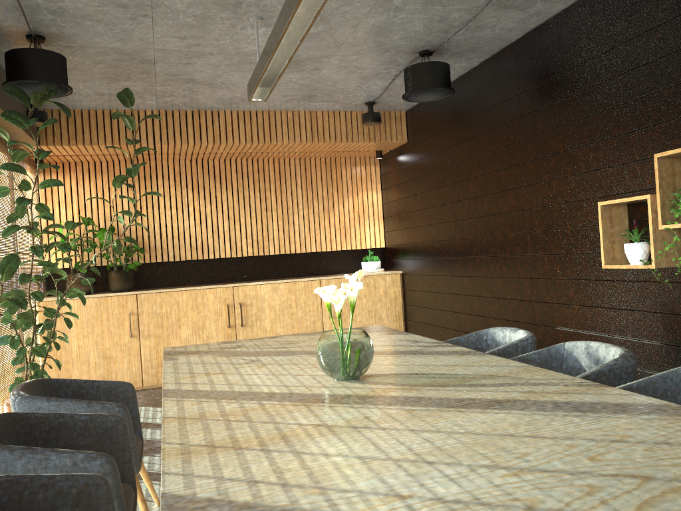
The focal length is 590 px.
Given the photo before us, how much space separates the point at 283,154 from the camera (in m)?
8.52

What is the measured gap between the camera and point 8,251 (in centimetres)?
615

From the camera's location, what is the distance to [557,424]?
202cm

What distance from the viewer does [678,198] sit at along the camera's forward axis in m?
3.70

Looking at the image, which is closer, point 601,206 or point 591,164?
point 601,206

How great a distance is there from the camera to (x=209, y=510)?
1.50 meters

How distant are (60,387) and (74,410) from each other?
601mm

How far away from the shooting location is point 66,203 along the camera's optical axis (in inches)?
314

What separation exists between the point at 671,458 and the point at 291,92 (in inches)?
236

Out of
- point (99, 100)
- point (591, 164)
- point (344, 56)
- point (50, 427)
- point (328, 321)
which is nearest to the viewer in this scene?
point (50, 427)

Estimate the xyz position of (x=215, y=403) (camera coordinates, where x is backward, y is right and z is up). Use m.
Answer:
(-2.65, -0.56, -0.67)

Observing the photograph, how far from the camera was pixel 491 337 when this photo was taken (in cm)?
449

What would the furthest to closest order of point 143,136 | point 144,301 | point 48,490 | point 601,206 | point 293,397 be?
point 144,301 > point 143,136 > point 601,206 > point 293,397 > point 48,490

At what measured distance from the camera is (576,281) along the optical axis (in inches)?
197

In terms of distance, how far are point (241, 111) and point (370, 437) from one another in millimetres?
6193

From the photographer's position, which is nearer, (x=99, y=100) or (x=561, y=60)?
(x=561, y=60)

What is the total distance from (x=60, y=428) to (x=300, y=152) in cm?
610

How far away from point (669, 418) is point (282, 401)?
150 cm

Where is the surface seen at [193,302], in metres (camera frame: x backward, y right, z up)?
(-7.83, -1.96, -0.62)

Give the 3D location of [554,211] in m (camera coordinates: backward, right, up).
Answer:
(-5.23, 1.90, 0.39)

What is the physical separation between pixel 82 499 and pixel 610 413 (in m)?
1.89

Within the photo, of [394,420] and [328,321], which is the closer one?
[394,420]

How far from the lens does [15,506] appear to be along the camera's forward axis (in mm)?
1993
